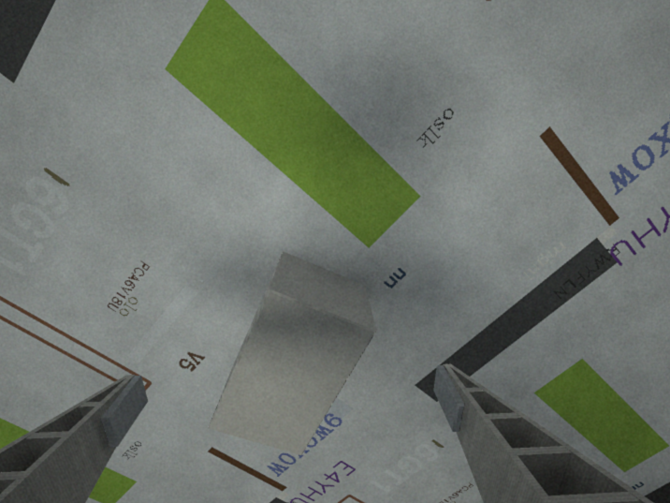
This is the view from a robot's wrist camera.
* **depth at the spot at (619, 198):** 15.7 cm
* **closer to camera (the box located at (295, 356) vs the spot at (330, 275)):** the box located at (295, 356)
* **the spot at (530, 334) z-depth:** 18.6 cm
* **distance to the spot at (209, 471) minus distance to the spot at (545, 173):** 6.9 cm
